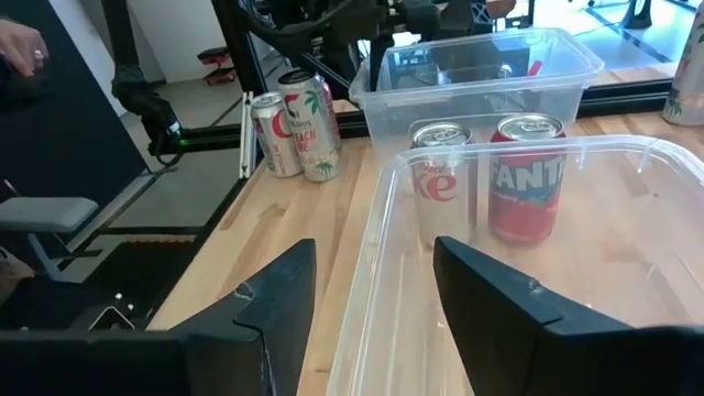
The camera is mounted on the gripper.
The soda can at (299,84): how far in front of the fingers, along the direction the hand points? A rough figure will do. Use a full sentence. The gripper's remaining advance to be level with the soda can at (299,84) is 380mm.
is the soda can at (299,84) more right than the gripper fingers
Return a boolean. false
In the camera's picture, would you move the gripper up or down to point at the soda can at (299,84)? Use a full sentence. In the gripper's camera frame, the direction toward the soda can at (299,84) is up.
